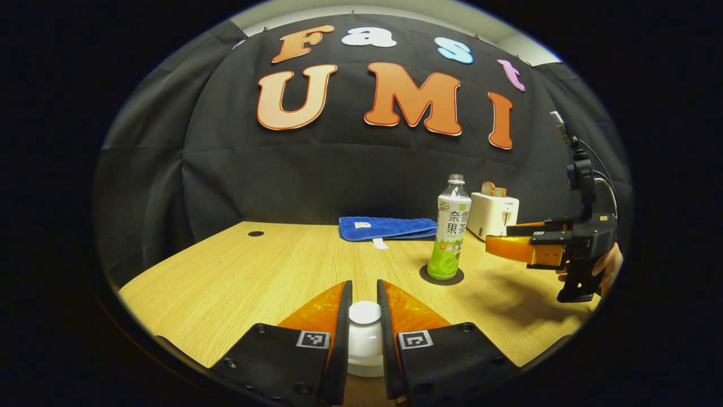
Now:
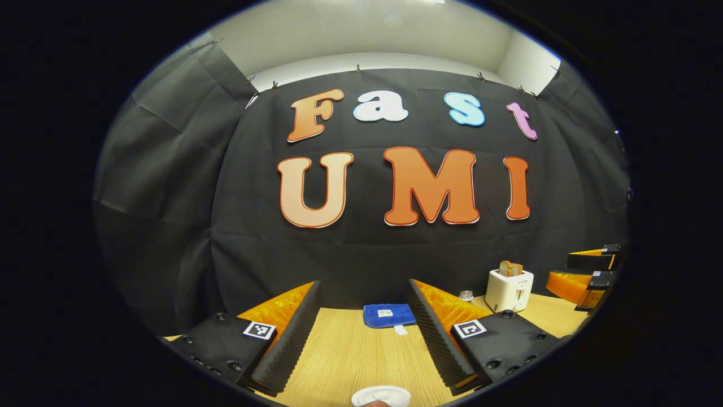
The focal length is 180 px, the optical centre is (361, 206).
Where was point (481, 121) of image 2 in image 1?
[469, 61]
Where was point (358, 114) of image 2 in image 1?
[347, 40]
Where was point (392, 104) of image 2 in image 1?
[382, 36]
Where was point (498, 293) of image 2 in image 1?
[482, 215]
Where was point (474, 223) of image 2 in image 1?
[455, 136]
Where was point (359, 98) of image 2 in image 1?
[349, 31]
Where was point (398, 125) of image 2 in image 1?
[385, 50]
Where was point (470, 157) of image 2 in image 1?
[455, 82]
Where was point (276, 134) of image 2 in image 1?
[260, 61]
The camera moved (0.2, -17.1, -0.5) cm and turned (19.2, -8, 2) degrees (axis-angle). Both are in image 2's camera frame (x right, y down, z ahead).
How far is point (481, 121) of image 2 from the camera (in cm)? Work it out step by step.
In image 1: (469, 61)
Lens distortion: too large to triangulate
Depth ≈ 59.8 cm
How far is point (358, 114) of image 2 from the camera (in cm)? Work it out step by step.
In image 1: (347, 40)
Lens distortion: too large to triangulate
Depth ≈ 68.8 cm
